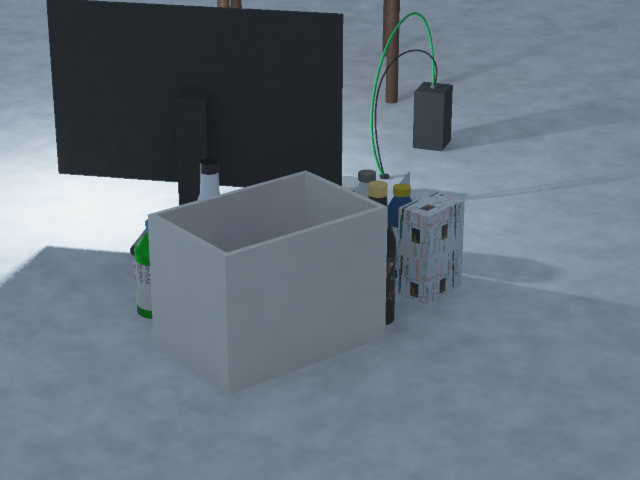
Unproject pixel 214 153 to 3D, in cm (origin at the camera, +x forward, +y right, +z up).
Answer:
(265.2, -18.4, 15.1)

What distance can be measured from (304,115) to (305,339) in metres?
0.48

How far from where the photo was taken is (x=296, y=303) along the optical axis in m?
2.24

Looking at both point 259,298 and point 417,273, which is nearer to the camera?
point 259,298

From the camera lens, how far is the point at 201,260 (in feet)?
7.16

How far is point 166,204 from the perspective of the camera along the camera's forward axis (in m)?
2.90

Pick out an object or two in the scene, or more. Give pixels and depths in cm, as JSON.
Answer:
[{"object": "box", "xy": [430, 246], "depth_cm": 246.2}]

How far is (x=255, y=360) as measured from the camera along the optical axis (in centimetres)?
222.7

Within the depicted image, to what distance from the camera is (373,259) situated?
231.7 cm

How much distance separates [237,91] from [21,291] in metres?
0.50

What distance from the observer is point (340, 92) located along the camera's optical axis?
8.411 ft

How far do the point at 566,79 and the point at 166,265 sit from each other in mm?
1662

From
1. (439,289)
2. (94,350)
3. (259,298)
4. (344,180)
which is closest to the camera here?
(259,298)

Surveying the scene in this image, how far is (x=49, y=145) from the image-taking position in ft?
10.53

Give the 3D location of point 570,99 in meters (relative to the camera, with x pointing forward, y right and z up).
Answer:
(3.505, 0.576, 0.323)

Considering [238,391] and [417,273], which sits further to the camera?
[417,273]

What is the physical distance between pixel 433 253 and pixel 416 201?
92 mm

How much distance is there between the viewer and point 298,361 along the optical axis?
228.4 cm
